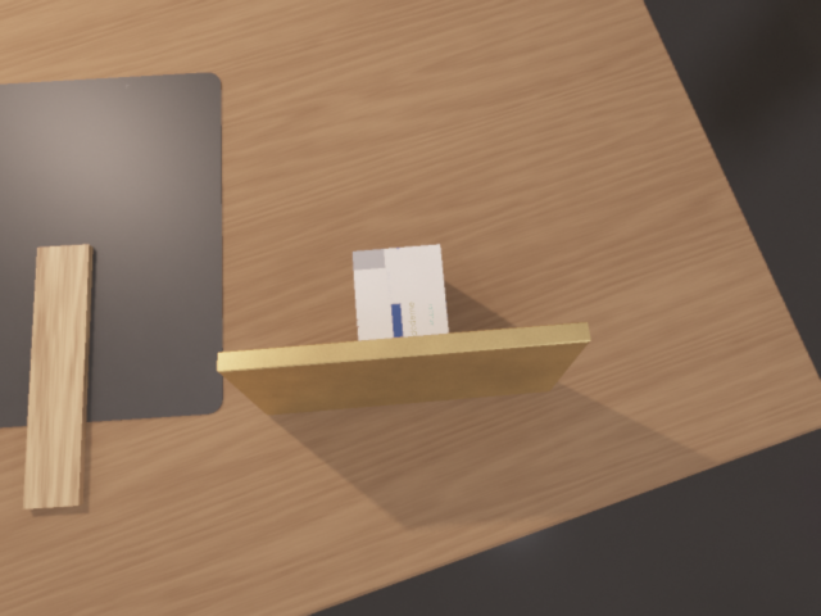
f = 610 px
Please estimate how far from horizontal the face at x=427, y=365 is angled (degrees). 79°
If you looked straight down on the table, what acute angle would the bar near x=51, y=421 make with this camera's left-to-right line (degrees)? 86°
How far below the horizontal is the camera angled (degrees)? 79°
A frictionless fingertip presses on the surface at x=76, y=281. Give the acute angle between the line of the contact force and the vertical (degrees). 0°
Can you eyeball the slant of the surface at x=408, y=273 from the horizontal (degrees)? 0°
